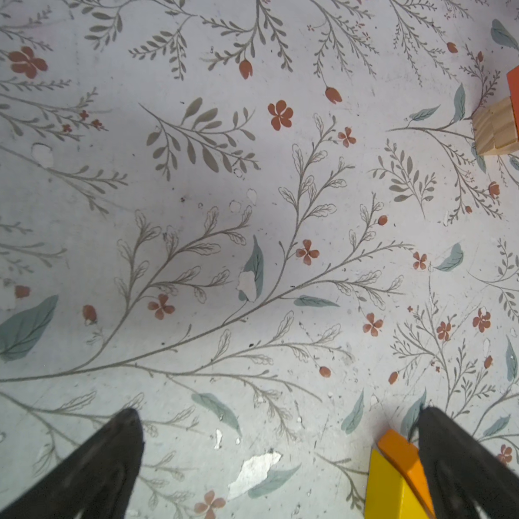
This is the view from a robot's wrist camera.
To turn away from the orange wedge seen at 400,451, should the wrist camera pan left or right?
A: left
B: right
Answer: A: left
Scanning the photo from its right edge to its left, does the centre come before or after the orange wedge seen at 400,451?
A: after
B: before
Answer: A: after
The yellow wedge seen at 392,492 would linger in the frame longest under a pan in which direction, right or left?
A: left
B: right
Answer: B: right
